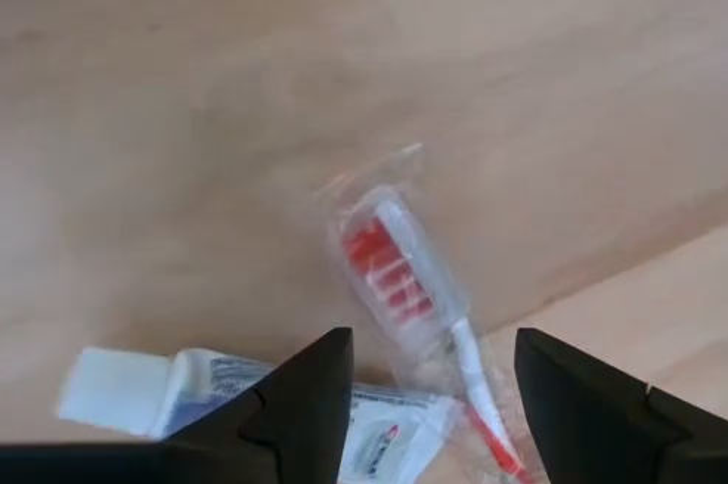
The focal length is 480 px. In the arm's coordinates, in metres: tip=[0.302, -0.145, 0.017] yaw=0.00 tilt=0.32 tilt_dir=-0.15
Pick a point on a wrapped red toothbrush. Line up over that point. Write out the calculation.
Wrapped red toothbrush: pixel (412, 319)
Going straight down, the gripper lands at: (415, 324)
Offset right in the picture ≈ -0.001 m
Offset up in the picture ≈ 0.001 m
Picture right, in the arm's axes = (cos(yaw), sin(yaw)) = (cos(0.00), sin(0.00)) = (1.000, 0.000)
Picture up, in the arm's axes = (-sin(yaw), cos(yaw)) = (0.000, 1.000)
Move = offset right × picture right + offset up × picture up = -0.001 × (1.000, 0.000) + 0.001 × (0.000, 1.000) = (-0.001, 0.001) m
New position = tip + move = (0.302, -0.145) + (-0.001, 0.001) = (0.301, -0.144) m
Distance to move = √((-0.001)² + 0.001²) = 0.001 m
Lined up already (within 0.02 m)? 0.001 < 0.02, so yes
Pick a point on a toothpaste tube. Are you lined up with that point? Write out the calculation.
Toothpaste tube: pixel (198, 387)
Going straight down, the gripper lands at: (415, 324)
Offset right in the picture ≈ -0.052 m
Offset up in the picture ≈ 0.000 m
Picture right, in the arm's axes = (cos(yaw), sin(yaw)) = (cos(0.00), sin(0.00)) = (1.000, 0.000)
Picture up, in the arm's axes = (-sin(yaw), cos(yaw)) = (0.000, 1.000)
Move = offset right × picture right + offset up × picture up = -0.052 × (1.000, 0.000) + 0.000 × (0.000, 1.000) = (-0.052, 0.000) m
New position = tip + move = (0.302, -0.145) + (-0.052, 0.000) = (0.250, -0.145) m
Distance to move = √((-0.052)² + 0.000²) = 0.052 m
Lined up (within 0.02 m)? 0.052 ≥ 0.02, so no
